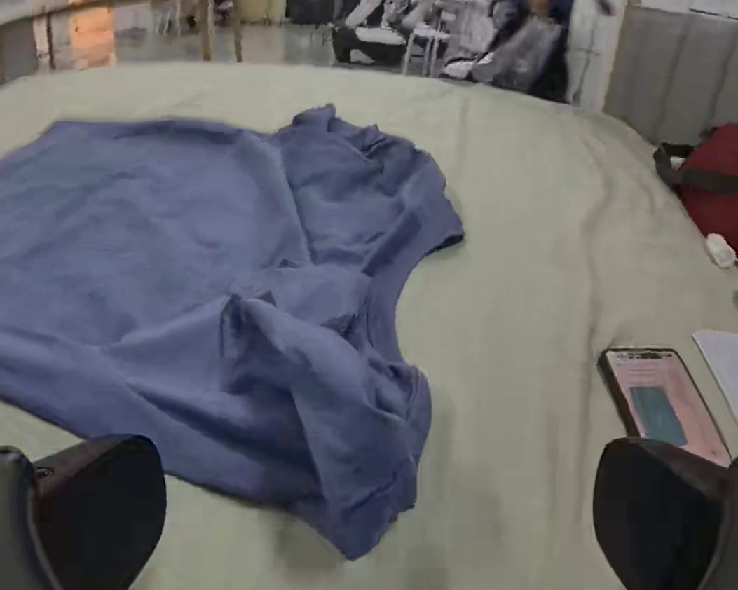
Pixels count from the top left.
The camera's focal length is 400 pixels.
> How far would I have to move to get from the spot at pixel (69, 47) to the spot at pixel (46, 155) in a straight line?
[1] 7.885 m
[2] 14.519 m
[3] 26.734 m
[1] 7.885 m
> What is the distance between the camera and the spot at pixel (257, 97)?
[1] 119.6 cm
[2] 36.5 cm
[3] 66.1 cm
[3] 66.1 cm
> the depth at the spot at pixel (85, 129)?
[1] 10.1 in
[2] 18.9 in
[2] 18.9 in
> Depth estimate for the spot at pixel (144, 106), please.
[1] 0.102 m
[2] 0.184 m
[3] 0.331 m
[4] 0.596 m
[4] 0.596 m
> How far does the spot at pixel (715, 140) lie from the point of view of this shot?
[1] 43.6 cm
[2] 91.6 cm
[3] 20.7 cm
[1] 43.6 cm
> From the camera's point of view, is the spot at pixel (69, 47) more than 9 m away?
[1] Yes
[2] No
[2] No
